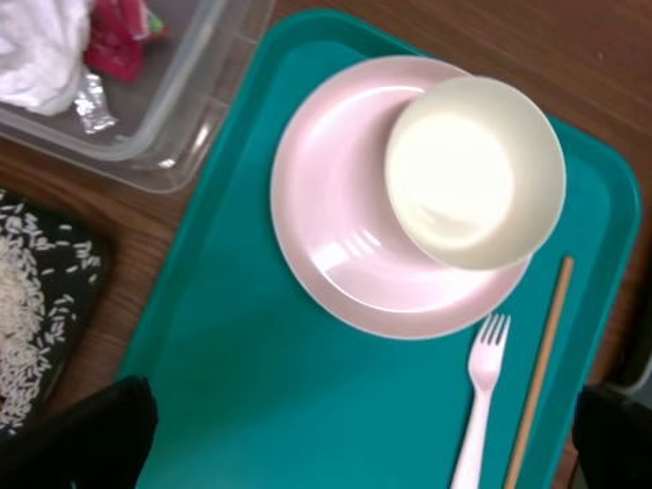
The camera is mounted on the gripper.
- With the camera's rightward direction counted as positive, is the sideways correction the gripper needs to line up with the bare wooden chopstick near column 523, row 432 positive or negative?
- positive
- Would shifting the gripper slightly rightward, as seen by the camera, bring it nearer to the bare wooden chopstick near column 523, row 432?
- yes
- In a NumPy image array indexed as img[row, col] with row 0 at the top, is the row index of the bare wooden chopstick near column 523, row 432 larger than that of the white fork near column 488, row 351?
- yes
